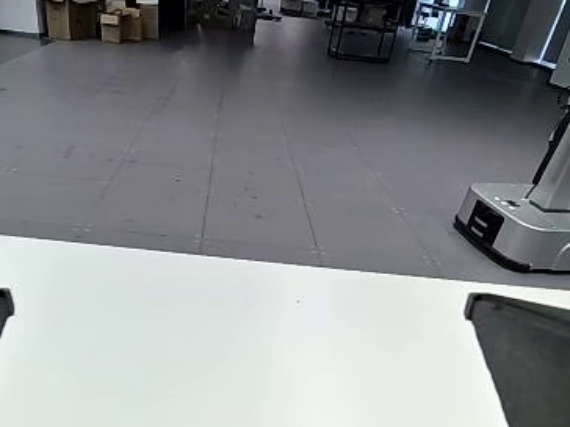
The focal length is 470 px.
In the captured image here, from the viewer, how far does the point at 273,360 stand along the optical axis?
335 mm

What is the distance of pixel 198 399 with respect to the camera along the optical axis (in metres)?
0.29

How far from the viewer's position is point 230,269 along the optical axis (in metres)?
0.42

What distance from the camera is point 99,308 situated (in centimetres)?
35.2

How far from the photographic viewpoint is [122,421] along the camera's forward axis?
0.27 metres

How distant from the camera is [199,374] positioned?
12.29 inches

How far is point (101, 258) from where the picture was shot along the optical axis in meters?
0.41

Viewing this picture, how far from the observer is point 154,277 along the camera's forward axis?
39.7 centimetres

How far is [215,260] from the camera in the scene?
43.5 cm
